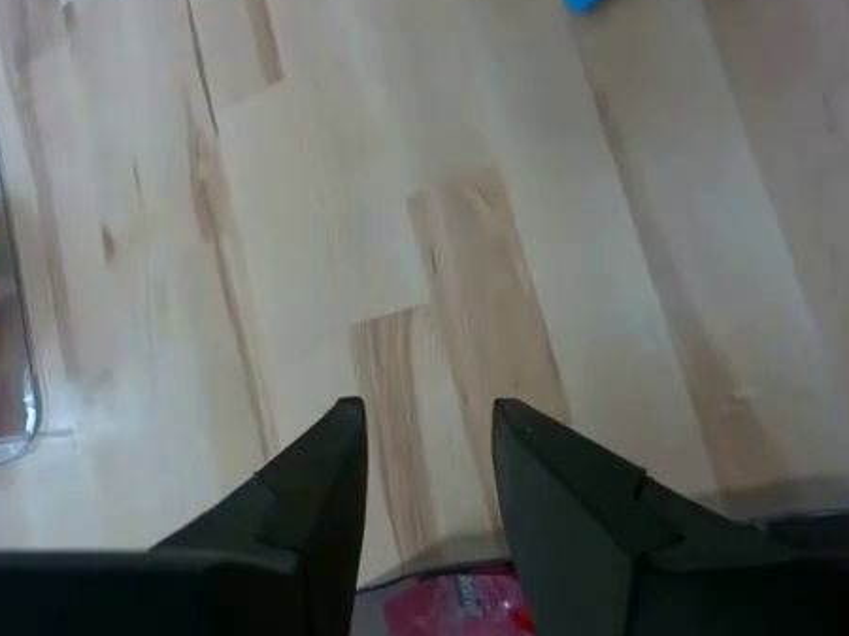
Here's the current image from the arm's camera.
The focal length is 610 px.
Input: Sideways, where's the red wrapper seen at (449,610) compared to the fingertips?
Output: Maybe 1.6 cm to the right.
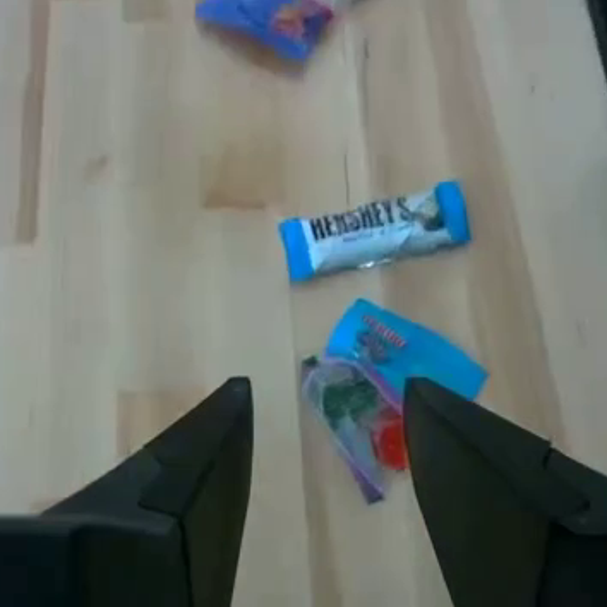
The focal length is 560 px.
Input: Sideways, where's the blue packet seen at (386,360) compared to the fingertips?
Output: Maybe 3.9 cm to the right.
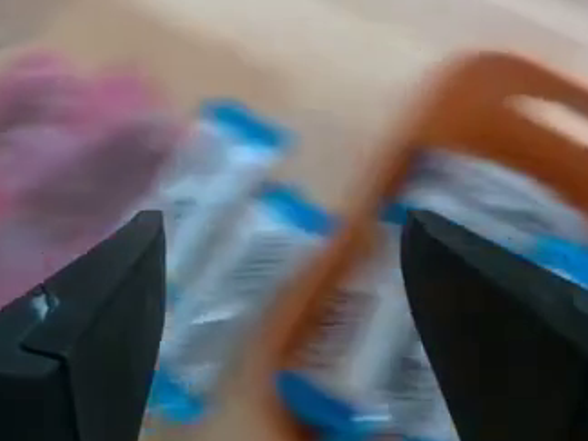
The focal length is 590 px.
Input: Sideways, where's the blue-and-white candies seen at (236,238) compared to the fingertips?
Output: Maybe 1.4 cm to the left.
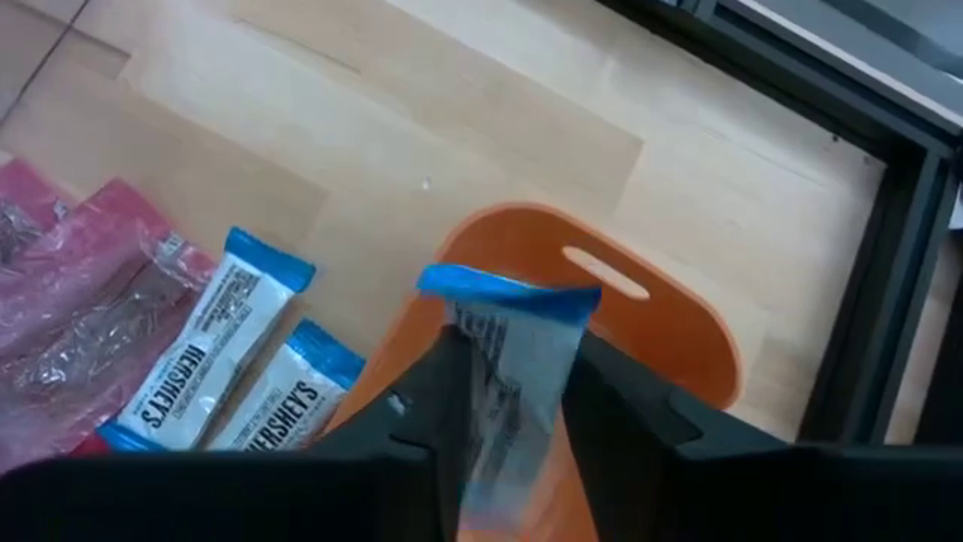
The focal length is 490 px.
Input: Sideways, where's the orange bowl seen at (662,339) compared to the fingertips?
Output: Maybe 5.4 cm to the right.
